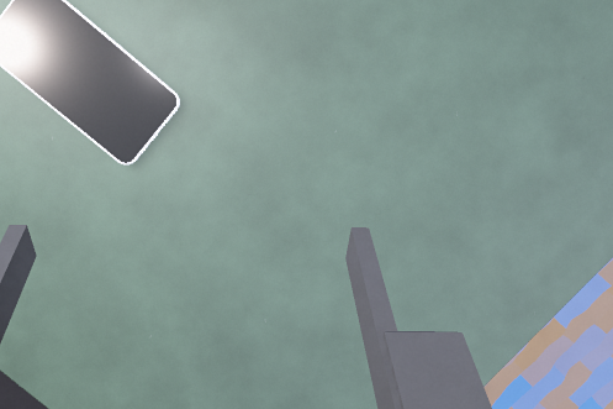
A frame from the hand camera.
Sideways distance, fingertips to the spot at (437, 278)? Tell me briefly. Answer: My estimate is 18.9 centimetres right.
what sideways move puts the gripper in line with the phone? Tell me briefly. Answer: Looks like 12.2 centimetres left.
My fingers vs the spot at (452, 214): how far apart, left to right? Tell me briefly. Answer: Something like 20.0 centimetres right.
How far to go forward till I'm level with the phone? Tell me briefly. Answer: 32.8 centimetres forward.
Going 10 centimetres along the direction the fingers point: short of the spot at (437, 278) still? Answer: yes
